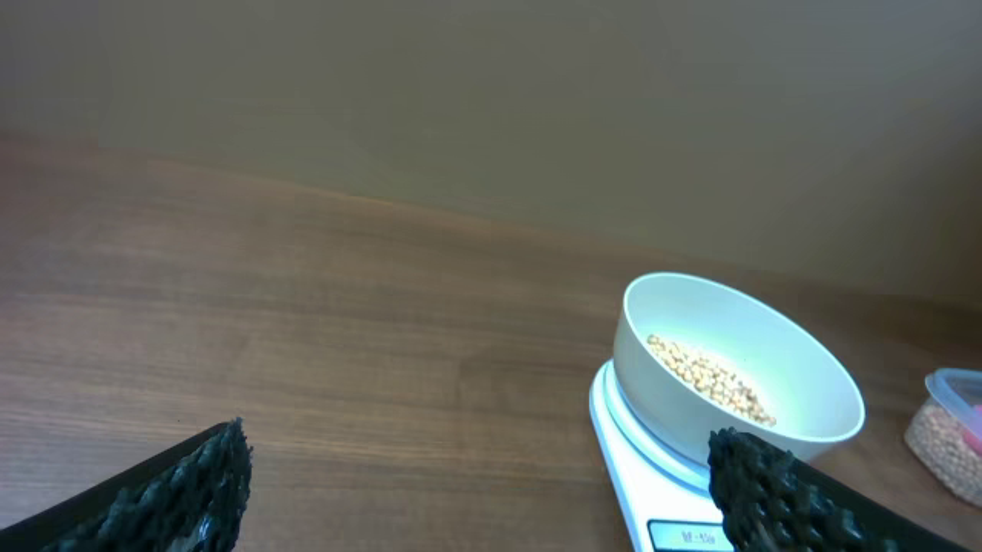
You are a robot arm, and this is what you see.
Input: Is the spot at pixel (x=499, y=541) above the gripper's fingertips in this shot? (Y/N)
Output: N
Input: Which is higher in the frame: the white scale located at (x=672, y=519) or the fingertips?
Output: the fingertips
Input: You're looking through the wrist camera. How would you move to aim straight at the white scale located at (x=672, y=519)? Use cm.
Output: 11.2 centimetres to the right and 19.8 centimetres down
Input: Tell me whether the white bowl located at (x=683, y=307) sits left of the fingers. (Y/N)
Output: N
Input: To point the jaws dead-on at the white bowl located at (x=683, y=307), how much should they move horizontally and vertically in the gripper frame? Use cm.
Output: 15.9 centimetres to the right and 13.3 centimetres down
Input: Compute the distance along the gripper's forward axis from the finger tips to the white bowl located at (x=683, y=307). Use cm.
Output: 29.1 centimetres
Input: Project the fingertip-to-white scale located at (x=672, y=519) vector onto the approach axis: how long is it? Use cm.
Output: 13.9 centimetres
